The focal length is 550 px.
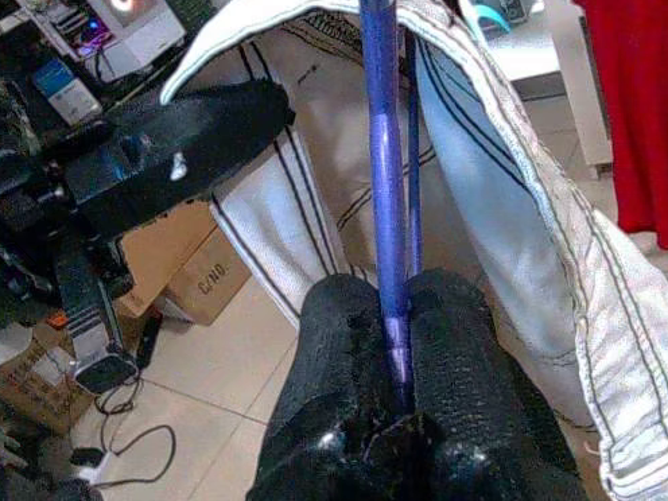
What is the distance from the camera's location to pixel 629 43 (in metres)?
0.644

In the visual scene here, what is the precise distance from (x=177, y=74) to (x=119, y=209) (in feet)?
0.139

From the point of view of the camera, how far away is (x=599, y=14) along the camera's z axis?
672 millimetres

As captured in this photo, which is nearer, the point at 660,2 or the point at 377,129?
the point at 377,129

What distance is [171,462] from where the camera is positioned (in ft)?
3.731

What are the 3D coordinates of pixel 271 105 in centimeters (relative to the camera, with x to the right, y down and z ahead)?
(-1.9, -4.3, 16.4)

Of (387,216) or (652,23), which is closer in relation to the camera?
(387,216)

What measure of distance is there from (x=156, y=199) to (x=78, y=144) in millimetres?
28

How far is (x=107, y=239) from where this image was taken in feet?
0.544

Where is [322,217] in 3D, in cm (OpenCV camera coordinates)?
(-0.4, -1.1, 18.5)

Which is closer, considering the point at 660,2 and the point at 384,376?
the point at 384,376

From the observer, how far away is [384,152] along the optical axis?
0.080 meters

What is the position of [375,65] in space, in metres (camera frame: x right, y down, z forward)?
(0.006, -0.025, 0.073)

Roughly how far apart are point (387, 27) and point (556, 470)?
2.22 inches

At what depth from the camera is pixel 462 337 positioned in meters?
0.071

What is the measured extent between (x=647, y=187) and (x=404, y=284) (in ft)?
2.751

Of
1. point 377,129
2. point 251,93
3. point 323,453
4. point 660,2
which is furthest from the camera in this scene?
point 660,2

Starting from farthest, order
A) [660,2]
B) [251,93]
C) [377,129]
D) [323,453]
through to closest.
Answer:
[660,2]
[251,93]
[377,129]
[323,453]

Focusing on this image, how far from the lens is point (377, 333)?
74 millimetres

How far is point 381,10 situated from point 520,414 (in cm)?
5.2

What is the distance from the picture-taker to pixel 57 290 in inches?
6.43

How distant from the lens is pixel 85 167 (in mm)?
161

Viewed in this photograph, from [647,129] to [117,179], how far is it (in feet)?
2.403
